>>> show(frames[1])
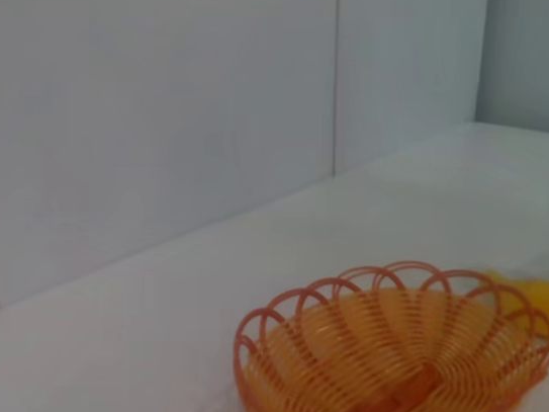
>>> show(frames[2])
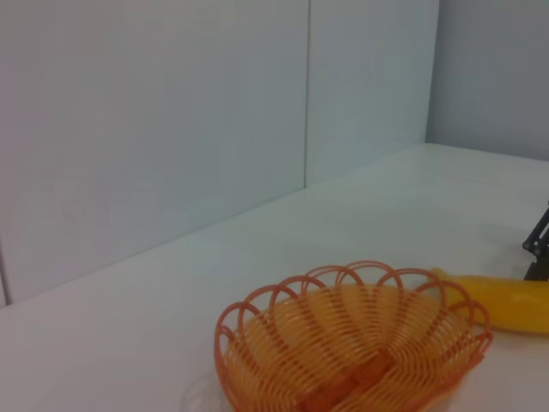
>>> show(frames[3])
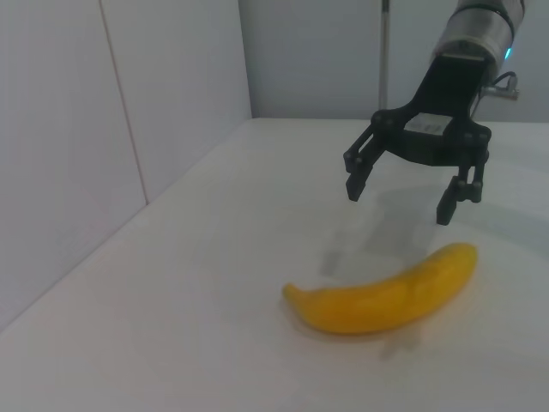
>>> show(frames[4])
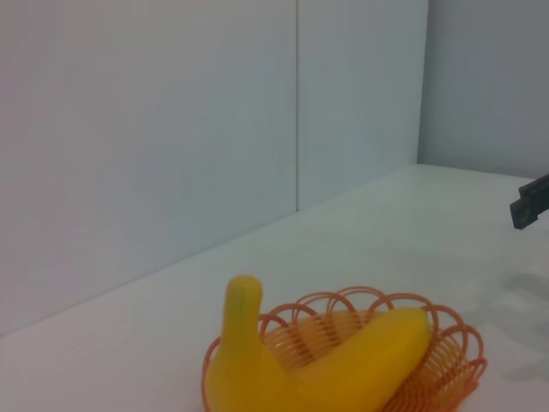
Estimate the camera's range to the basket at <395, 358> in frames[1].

The camera is 34.5 centimetres from the basket at <395, 358> in frames[1].

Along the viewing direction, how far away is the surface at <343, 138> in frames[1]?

68.6 centimetres.

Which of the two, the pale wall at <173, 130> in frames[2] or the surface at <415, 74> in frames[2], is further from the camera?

the surface at <415, 74> in frames[2]

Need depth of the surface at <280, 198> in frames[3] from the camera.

That's 65.7 centimetres.

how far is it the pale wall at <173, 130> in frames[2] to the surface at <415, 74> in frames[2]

Close to 50.9 centimetres.

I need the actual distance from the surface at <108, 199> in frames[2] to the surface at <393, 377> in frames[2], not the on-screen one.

Estimated: 27.9 centimetres.

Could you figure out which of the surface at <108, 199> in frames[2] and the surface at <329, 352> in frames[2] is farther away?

The surface at <108, 199> in frames[2], by depth.

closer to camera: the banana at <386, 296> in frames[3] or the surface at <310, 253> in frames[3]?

It looks like the banana at <386, 296> in frames[3] is nearer.

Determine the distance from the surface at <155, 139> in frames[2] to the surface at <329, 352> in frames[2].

~25.7 centimetres

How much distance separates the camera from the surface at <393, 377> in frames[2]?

I'd estimate 31.5 centimetres.

